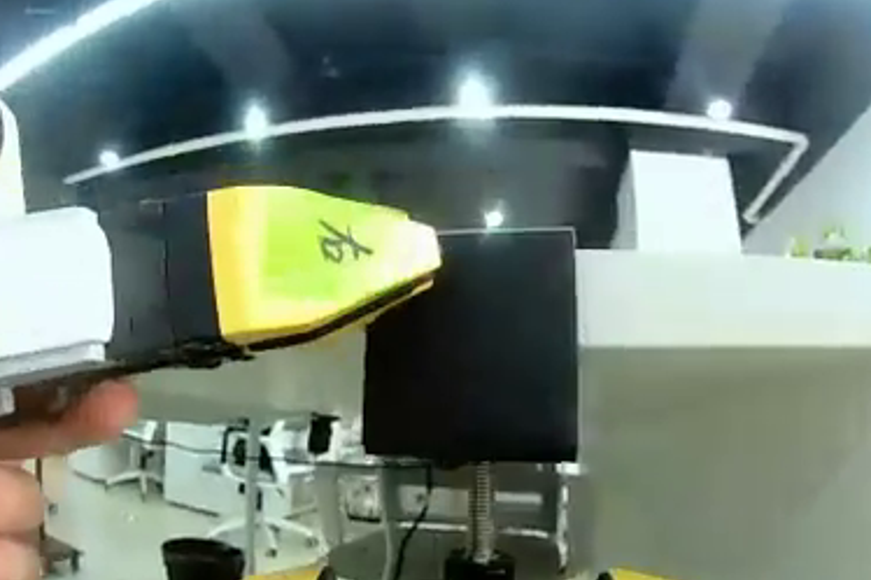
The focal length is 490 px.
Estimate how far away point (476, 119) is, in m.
3.18
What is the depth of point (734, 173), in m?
3.38
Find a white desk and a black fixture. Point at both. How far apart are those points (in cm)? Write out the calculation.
White desk: at (753, 299), depth ≈ 10.9 cm
Black fixture: at (473, 345), depth ≈ 11.0 cm
Gap in the image plane ≈ 7.1 cm
Depth gap = 11.0 - 10.9 = 0.1 cm
Total distance = √(gap in the image plane² + depth gap²) = √(7.1² + 0.1²) = 7.1 cm
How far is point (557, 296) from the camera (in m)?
0.11
